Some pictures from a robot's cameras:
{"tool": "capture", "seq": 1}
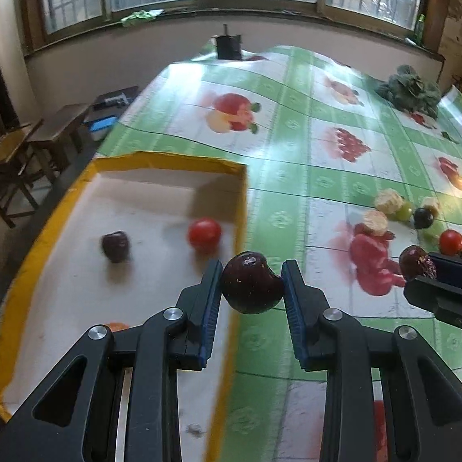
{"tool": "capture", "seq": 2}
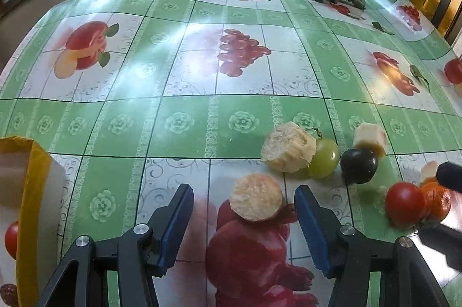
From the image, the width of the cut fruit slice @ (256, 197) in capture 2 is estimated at 3 cm.
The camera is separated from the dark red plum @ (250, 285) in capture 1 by 11 cm.
